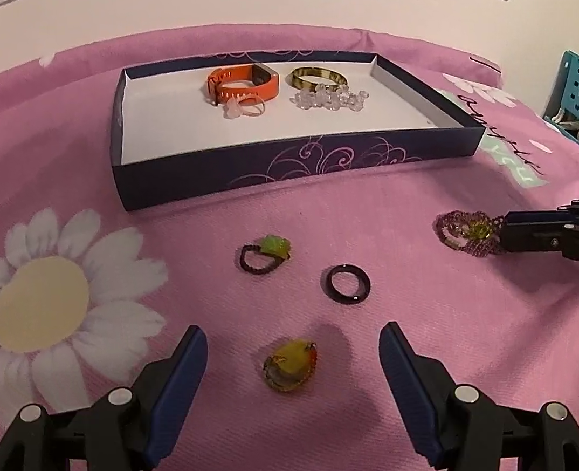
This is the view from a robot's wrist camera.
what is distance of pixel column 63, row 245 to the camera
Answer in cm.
15.4 cm
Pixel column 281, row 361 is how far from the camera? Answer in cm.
11.9 cm
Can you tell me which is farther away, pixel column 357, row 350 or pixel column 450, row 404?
Pixel column 357, row 350
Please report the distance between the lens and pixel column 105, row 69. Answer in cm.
32.1 cm
